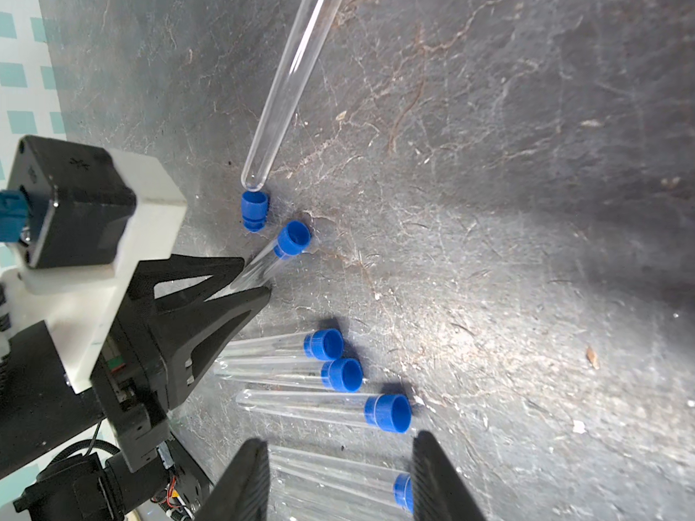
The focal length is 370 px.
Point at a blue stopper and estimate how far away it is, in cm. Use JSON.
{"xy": [253, 199], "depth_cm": 21.6}
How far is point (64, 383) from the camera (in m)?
0.169
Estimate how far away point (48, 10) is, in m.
0.451
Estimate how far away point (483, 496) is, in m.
0.159
